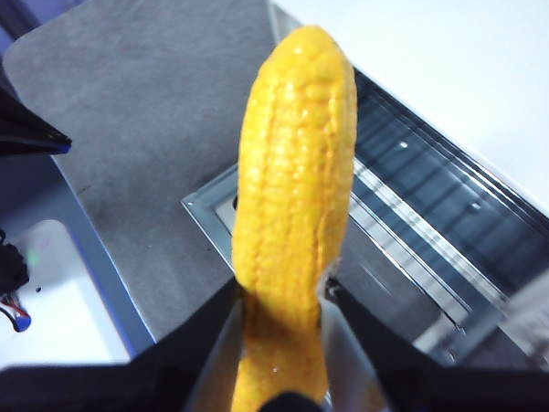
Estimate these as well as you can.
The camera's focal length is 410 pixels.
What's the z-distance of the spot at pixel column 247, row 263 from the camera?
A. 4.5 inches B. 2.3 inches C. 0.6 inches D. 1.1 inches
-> A
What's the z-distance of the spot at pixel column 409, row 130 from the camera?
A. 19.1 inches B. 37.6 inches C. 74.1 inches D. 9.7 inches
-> A
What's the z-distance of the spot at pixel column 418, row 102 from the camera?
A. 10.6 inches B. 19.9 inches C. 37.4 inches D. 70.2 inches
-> A
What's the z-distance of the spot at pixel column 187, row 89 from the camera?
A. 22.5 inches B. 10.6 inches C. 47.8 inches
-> A
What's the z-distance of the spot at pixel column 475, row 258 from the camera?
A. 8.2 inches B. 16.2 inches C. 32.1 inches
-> B
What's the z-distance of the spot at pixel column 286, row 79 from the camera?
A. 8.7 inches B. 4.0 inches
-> B
